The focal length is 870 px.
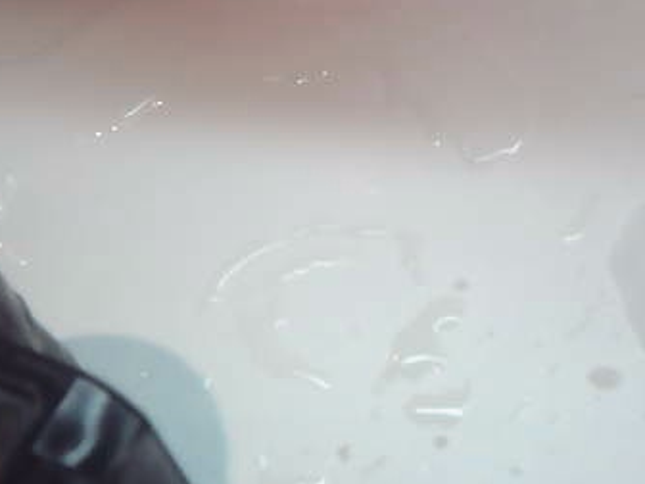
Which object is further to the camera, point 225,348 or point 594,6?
point 594,6

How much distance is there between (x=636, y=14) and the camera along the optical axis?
231mm

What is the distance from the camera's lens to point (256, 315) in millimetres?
197

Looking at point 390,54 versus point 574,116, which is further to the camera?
point 390,54

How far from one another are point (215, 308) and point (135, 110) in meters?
0.084

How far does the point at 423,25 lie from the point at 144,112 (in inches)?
3.27

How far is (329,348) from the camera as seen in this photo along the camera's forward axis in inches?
7.33

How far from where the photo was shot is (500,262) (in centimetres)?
19.0

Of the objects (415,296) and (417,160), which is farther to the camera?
(417,160)

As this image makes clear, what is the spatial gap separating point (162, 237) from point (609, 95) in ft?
0.377

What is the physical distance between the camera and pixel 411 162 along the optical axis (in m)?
0.216

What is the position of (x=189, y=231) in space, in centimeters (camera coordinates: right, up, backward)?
(-3.4, 0.3, -22.1)

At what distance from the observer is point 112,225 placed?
0.229 m

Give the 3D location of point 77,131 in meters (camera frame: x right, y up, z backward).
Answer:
(-0.072, 0.032, -0.259)

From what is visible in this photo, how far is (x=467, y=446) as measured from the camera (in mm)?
163

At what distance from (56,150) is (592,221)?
152mm

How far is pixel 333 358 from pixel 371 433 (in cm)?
2.1

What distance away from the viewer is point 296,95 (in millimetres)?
245

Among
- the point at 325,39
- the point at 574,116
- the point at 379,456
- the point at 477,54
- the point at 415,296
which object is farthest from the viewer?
the point at 325,39

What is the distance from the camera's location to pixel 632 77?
0.708 feet

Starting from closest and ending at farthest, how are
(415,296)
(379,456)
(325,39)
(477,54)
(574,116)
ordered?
(379,456)
(415,296)
(574,116)
(477,54)
(325,39)

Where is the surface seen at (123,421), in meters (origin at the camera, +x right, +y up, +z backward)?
(-0.020, -0.018, -0.088)
